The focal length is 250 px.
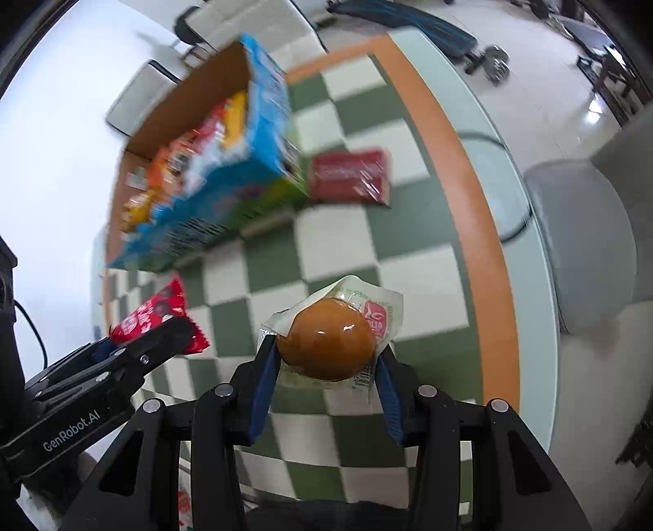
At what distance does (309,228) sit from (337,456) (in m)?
0.256

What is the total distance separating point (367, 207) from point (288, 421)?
25.2 centimetres

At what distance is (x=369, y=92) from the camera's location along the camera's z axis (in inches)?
9.61

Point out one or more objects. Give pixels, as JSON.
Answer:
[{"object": "grey chair", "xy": [584, 241]}, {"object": "clear-wrapped brown bun", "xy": [327, 337]}]

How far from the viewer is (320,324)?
0.328 feet

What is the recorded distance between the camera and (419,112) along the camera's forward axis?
0.219 meters

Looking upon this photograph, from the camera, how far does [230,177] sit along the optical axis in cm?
19.6

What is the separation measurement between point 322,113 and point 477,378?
341 mm

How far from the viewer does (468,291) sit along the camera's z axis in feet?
0.642

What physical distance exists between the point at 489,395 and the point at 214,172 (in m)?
0.313

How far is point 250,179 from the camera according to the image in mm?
206

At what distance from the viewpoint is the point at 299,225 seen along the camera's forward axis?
267mm

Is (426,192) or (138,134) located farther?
(138,134)

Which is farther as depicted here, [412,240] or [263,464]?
[263,464]

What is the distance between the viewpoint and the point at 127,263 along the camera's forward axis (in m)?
0.302

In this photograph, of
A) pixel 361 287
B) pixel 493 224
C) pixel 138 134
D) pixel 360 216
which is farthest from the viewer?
pixel 138 134

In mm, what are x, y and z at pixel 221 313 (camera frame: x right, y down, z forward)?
(-134, 46, 305)

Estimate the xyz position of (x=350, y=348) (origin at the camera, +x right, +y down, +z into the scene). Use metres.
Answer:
(0.010, 0.028, 0.097)
